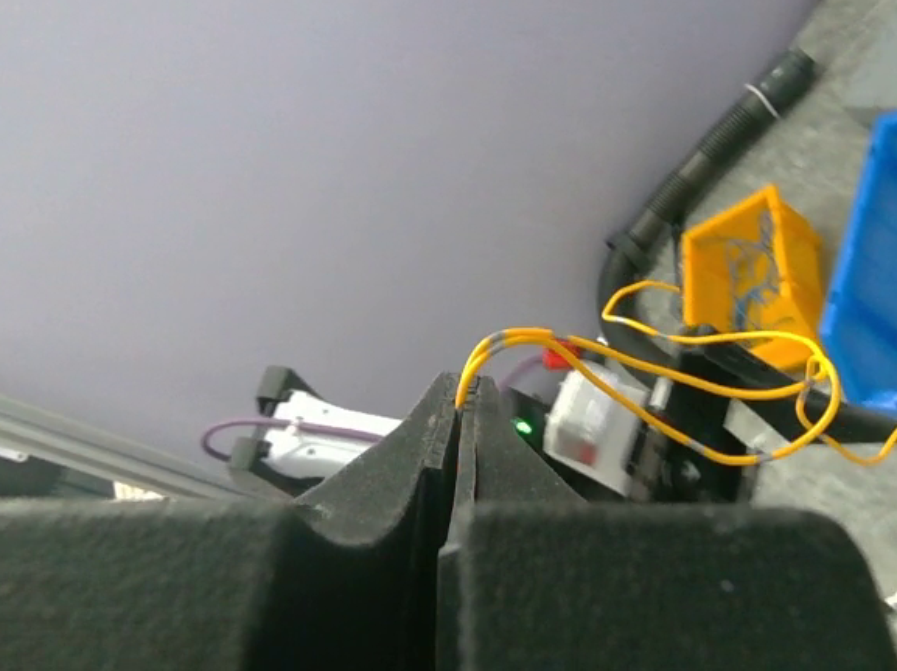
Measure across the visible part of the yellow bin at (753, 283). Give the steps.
Actual size: about 13.4 cm
Edges: (683, 262), (818, 262)
Apparent size = 818 - 683 = 135 px
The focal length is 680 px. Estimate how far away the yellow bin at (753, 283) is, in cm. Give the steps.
Depth = focal length * actual size / apparent size = 680 * 13.4 / 135 = 67.5 cm
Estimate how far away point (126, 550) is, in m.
0.032
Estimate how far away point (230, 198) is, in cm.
79.5
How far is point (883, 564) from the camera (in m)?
0.511
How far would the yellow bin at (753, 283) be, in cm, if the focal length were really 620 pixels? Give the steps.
Depth = focal length * actual size / apparent size = 620 * 13.4 / 135 = 61.5 cm
